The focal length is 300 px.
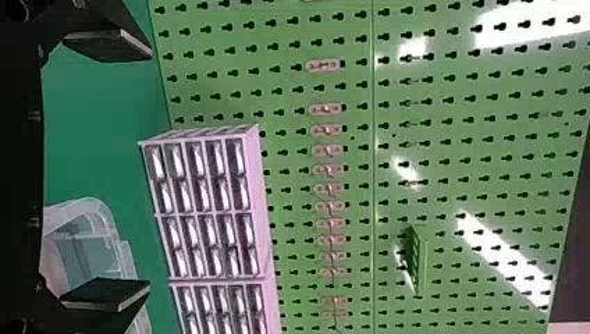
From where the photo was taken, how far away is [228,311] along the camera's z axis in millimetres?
701

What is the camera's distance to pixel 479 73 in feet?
2.214

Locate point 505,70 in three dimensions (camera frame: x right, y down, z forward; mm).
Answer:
(476, -223, 670)

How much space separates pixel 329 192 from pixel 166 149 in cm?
40.2

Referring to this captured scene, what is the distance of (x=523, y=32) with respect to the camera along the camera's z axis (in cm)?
64.6

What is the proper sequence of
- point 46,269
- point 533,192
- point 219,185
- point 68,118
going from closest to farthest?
point 46,269, point 68,118, point 219,185, point 533,192

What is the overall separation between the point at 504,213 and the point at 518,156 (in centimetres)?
15.7

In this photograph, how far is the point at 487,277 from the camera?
82.6 centimetres

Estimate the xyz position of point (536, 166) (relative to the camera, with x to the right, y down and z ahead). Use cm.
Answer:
(59.3, -0.7, 72.9)

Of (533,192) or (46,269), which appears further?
(533,192)

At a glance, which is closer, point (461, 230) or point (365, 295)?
point (461, 230)

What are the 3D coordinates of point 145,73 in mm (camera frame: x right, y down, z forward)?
(-323, -209, 649)

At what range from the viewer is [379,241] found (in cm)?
81.1

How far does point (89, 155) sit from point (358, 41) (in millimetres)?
587

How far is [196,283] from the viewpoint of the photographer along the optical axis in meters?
0.692

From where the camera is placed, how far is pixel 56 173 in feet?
1.376

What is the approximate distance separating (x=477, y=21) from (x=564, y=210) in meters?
0.535

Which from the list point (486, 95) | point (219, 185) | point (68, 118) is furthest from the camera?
point (486, 95)

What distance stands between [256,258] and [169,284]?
0.221 meters

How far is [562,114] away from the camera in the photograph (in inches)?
27.19

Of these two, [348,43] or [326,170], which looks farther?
[326,170]

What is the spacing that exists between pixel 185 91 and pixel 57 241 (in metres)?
0.478

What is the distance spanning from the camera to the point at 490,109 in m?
0.697
